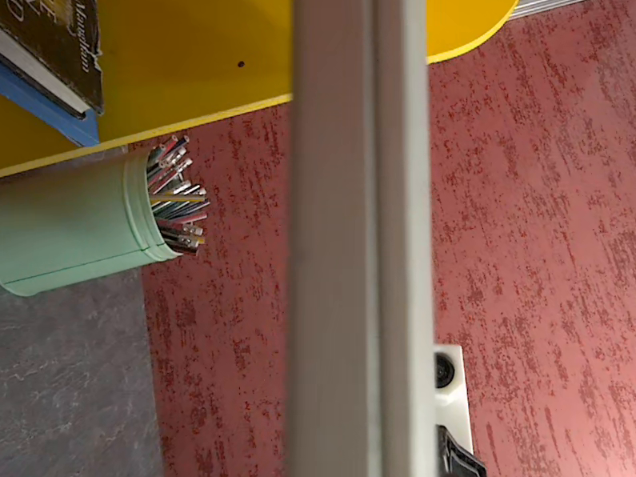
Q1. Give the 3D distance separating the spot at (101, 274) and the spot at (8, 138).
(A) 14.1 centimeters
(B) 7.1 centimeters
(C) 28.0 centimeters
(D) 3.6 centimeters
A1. (A) 14.1 centimeters

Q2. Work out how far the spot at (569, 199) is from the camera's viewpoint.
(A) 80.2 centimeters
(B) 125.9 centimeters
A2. (A) 80.2 centimeters

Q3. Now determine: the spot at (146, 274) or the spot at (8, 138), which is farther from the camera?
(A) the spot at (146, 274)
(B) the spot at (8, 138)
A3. (A) the spot at (146, 274)

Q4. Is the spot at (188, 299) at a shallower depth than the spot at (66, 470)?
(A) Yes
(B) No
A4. (B) No

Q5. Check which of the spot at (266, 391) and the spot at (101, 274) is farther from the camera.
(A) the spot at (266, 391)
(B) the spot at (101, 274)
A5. (A) the spot at (266, 391)

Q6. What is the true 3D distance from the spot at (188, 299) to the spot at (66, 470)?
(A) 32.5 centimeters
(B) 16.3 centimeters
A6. (A) 32.5 centimeters

